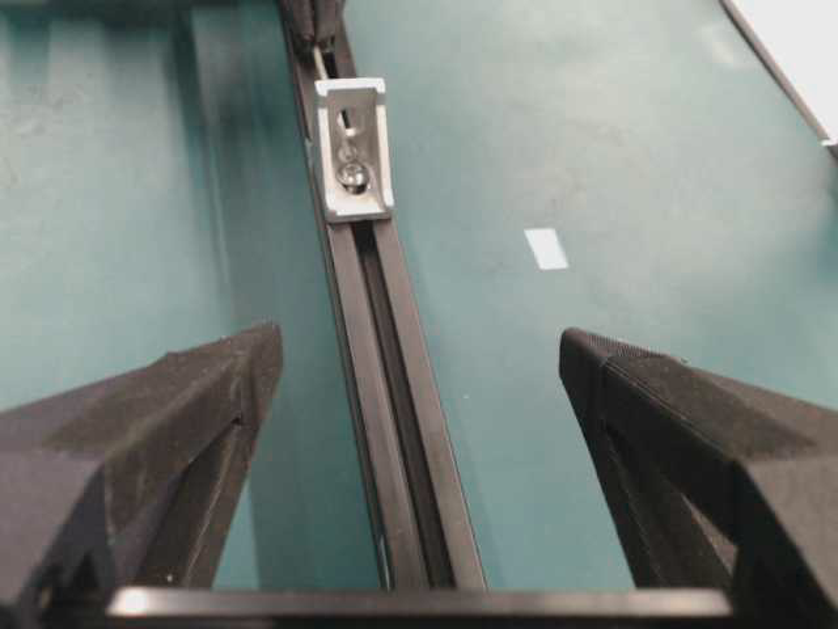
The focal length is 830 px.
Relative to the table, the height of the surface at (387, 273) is 3.5cm.
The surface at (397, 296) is 3.5cm above the table.
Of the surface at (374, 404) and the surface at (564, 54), the surface at (564, 54) is lower.
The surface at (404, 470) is 3.2cm above the table.
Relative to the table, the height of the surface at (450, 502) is 3.6cm.
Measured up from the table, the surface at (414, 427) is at 3.3cm.
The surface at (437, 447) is 3.6cm above the table.
